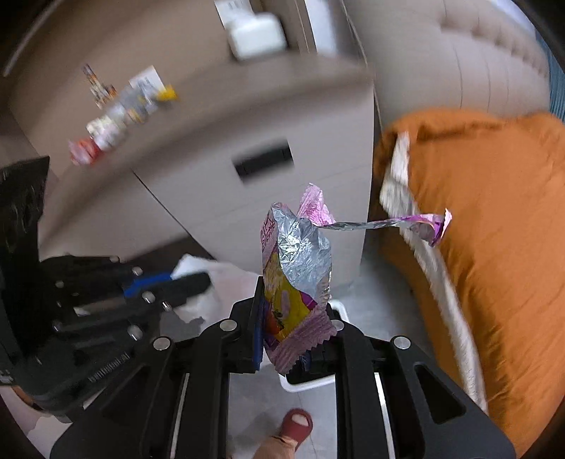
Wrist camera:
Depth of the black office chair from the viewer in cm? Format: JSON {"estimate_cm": null}
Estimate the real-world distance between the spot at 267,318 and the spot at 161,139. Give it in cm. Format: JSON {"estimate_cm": 18.4}
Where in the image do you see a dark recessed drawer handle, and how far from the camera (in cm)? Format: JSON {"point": [264, 163], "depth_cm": 24.1}
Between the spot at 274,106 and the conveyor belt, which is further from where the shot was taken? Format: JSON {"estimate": null}
